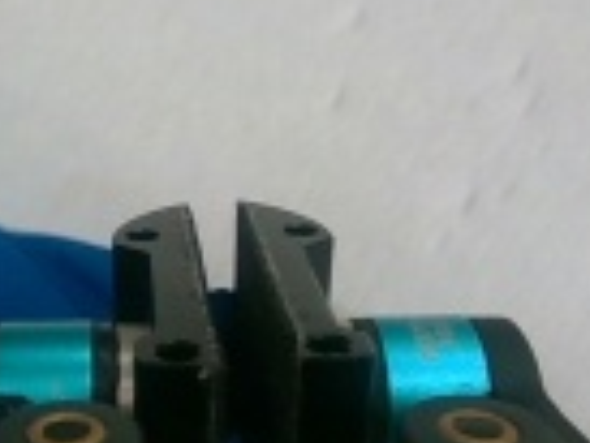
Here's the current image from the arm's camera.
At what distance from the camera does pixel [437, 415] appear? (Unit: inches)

3.0

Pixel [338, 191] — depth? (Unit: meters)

0.146

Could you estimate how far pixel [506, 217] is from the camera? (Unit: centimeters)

14.2

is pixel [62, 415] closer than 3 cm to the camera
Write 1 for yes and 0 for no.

0

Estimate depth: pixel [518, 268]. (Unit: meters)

0.137

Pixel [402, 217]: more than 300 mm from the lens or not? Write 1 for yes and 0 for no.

0

